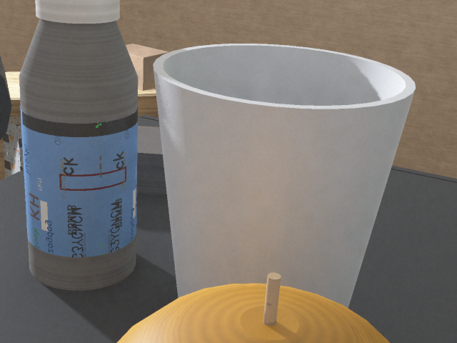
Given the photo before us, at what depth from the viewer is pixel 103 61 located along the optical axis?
242mm

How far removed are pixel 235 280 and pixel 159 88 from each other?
0.06 metres

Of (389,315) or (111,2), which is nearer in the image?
(111,2)

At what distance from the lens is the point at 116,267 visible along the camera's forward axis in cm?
27.3

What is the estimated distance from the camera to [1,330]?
0.24 m

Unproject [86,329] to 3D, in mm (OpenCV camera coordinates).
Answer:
(-51, 57, 246)

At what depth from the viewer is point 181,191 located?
8.16 inches

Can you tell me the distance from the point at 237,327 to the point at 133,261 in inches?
6.35

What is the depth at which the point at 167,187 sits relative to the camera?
0.721 ft

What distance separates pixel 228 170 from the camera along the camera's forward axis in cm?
19.1

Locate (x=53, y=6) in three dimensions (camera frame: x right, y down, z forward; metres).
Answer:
(-0.060, -0.057, 0.235)

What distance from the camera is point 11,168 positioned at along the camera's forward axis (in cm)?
159.3

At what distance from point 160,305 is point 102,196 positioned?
48mm

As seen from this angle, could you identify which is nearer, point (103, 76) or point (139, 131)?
point (103, 76)

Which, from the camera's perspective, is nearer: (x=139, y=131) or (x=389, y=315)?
(x=389, y=315)

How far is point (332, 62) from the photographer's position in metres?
0.25

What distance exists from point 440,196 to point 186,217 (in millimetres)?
214
